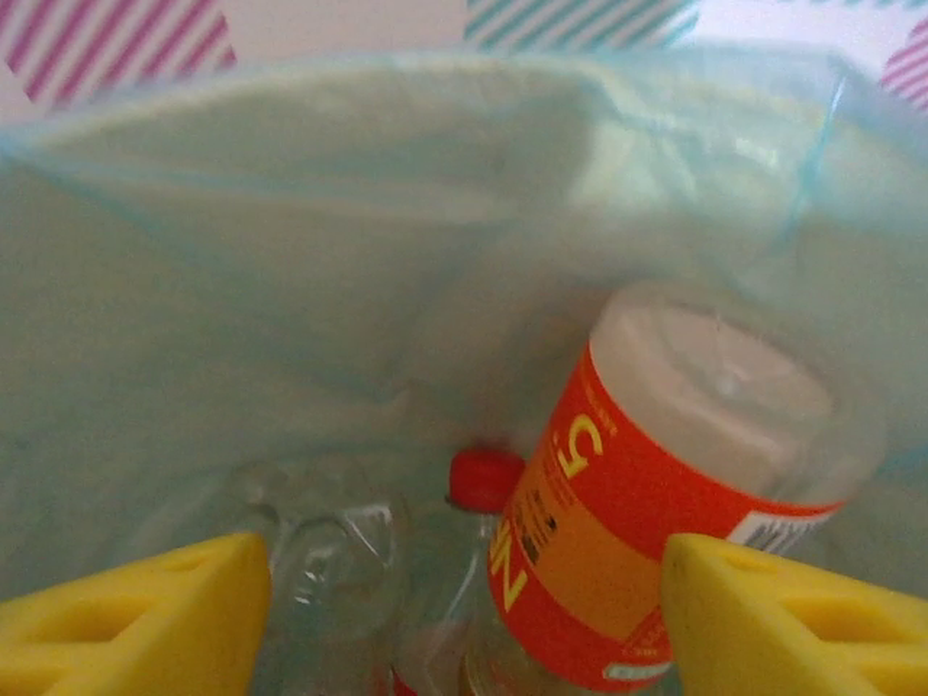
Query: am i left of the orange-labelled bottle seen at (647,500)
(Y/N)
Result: Y.
